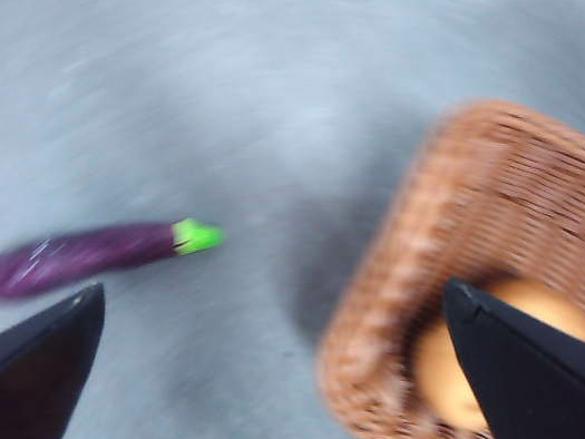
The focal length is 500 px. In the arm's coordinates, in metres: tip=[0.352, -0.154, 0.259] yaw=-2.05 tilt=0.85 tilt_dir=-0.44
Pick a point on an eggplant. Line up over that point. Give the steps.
Eggplant: at (90, 259)
Where the gripper would land: (292, 402)
Offset right in the image ≈ -0.143 m
Offset up in the image ≈ 0.093 m
Image right, in the arm's axes = (cos(yaw), sin(yaw)) = (cos(-2.05), sin(-2.05)) = (-0.461, -0.887)
Image up, in the arm's axes = (-sin(yaw), cos(yaw)) = (0.887, -0.461)
Move = offset right × image right + offset up × image up = -0.143 × (-0.461, -0.887) + 0.093 × (0.887, -0.461) = (0.148, 0.084) m
New position = tip + move = (0.352, -0.154) + (0.148, 0.084) = (0.500, -0.070) m
Distance to move = √(0.148² + 0.084²) = 0.170 m
Lined up before moving (within 0.02 m)? 0.170 ≥ 0.02, so no
